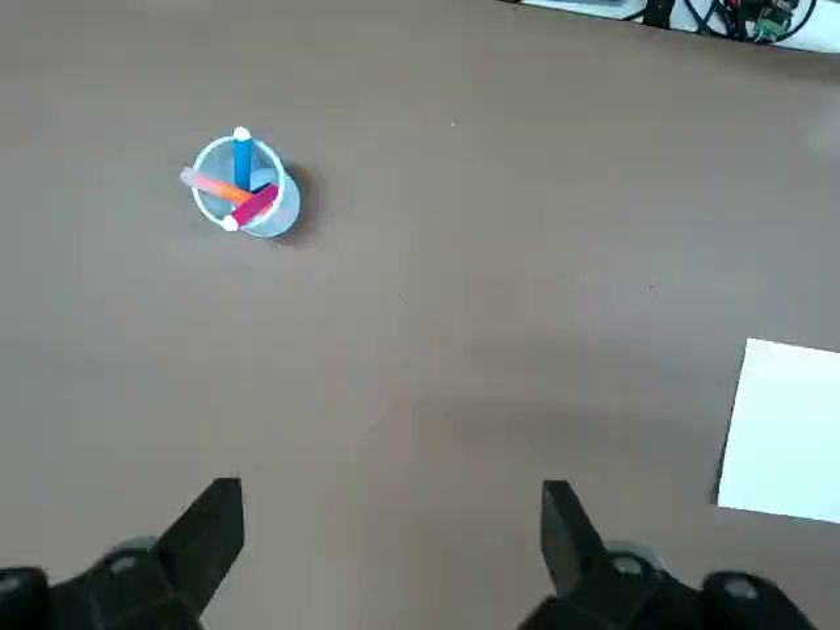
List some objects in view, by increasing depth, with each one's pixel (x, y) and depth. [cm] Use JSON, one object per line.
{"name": "blue marker", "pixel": [243, 142], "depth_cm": 48.3}
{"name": "magenta marker", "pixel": [247, 211], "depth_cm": 50.5}
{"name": "orange marker", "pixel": [221, 189], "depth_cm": 51.0}
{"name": "light blue cup", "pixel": [215, 160], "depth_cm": 51.4}
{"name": "white paper sheet", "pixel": [782, 450], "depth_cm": 62.8}

